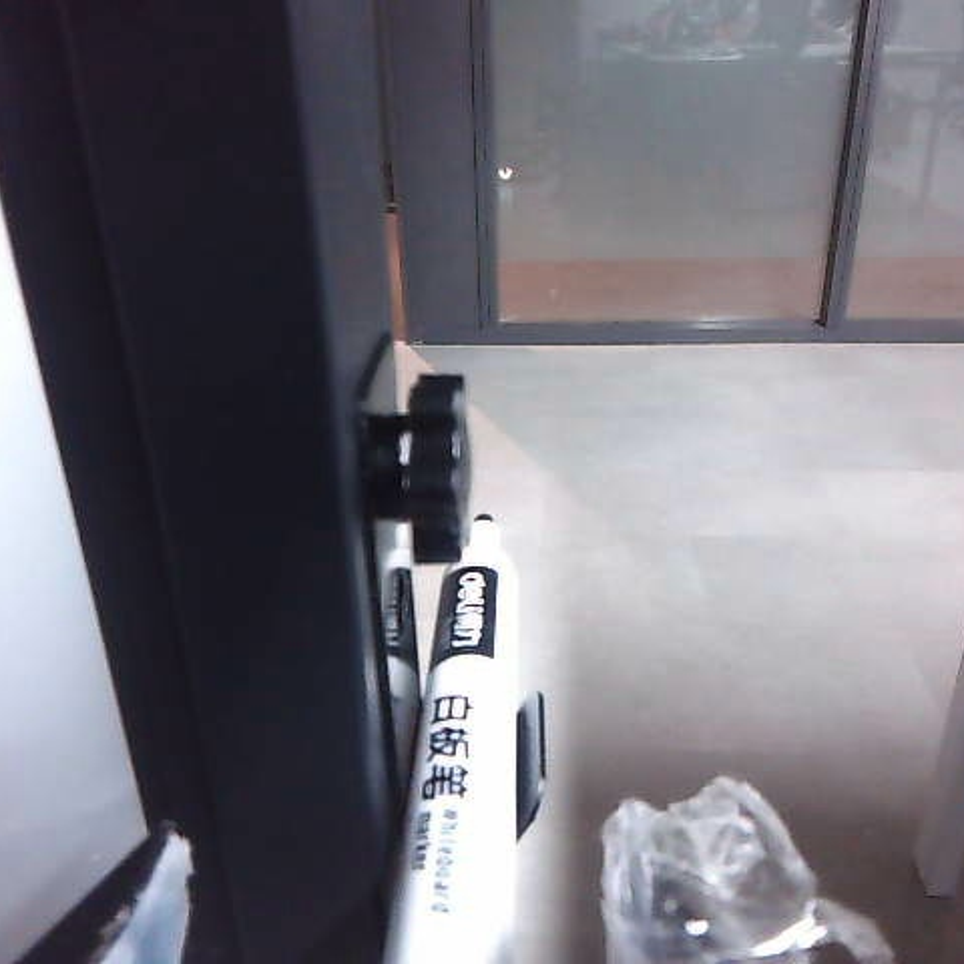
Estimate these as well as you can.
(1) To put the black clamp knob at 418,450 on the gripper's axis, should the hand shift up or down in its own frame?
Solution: up
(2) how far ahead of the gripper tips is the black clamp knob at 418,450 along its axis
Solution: 22 millimetres
